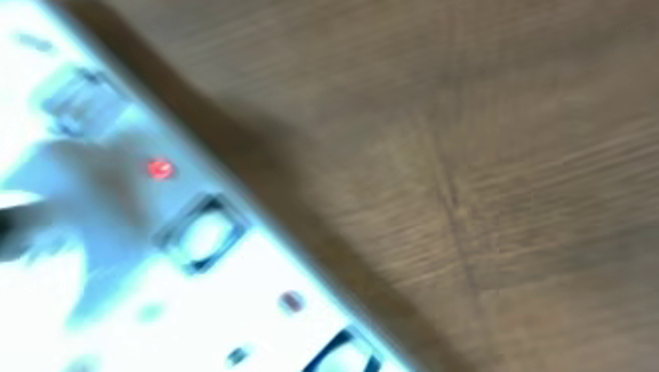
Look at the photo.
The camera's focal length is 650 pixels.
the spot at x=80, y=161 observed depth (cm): 16
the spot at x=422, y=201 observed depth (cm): 19
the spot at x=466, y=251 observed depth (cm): 19
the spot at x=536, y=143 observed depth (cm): 19
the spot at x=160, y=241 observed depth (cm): 18
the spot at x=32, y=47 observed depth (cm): 19
